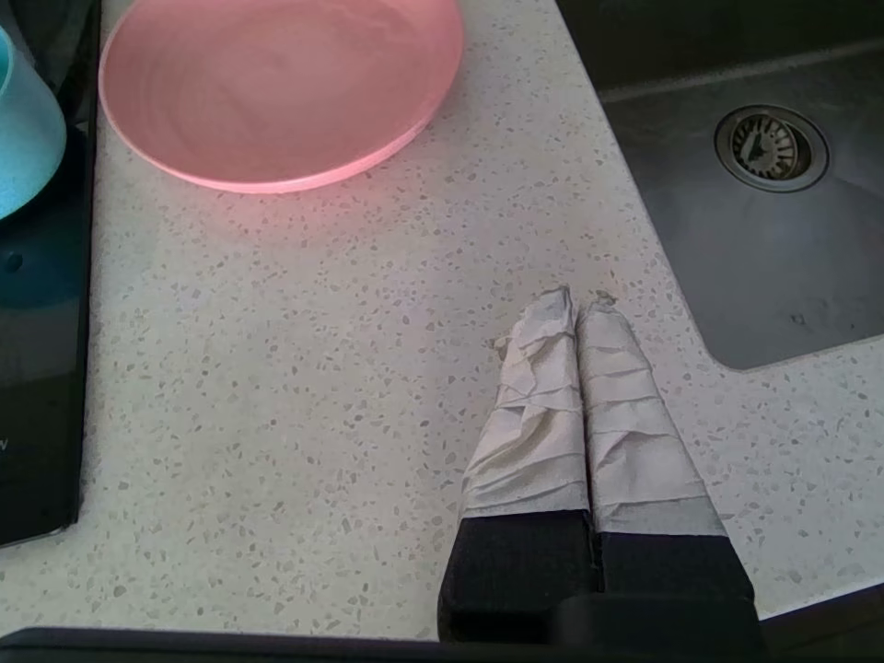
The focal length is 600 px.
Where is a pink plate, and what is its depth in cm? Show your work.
Position in the image: (269, 95)
Endpoints: (100, 96), (444, 96)
Size in the image = 444 - 100 = 344 px
Real size ~ 18.7 cm
Distance from the camera = focal length * real size / size in the image = 600 * 18.7 / 344 = 32.6 cm
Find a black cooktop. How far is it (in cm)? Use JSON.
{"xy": [3, 273], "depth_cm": 30.4}
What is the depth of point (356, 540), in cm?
24.7
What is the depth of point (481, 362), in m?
0.283
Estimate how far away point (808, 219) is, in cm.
58.1
